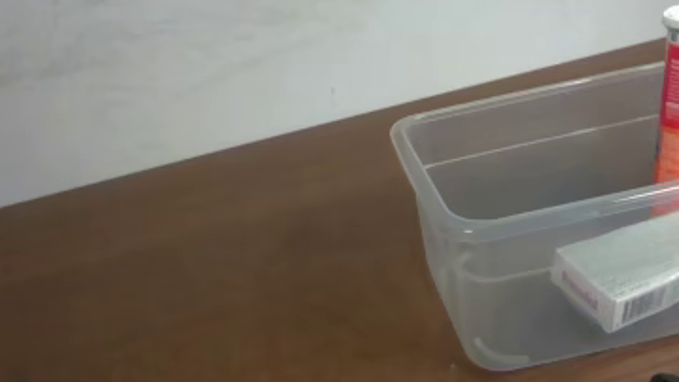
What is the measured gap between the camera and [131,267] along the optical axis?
1.552ft

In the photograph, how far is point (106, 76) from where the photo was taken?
22.93 inches

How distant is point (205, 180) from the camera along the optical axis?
0.582 m

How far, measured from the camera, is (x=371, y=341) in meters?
0.357

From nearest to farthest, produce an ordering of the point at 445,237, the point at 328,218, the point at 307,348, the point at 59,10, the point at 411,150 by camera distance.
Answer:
the point at 445,237 < the point at 411,150 < the point at 307,348 < the point at 328,218 < the point at 59,10

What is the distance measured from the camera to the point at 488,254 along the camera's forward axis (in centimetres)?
27.6

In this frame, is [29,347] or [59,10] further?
[59,10]

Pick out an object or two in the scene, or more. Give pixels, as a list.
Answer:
- container [496,212]

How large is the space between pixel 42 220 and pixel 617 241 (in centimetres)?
49.3

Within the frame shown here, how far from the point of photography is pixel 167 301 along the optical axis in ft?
1.397

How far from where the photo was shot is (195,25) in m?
0.582

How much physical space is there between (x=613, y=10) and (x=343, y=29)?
12.13 inches

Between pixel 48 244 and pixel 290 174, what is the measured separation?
215mm

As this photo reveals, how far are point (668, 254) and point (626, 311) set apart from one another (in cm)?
3.5

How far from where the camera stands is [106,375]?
37.2 centimetres

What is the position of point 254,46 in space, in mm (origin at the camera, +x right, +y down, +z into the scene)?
(-83, -141, 602)

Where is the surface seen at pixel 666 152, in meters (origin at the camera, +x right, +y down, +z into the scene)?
(0.197, -0.023, 0.366)

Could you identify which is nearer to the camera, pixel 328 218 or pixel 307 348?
pixel 307 348
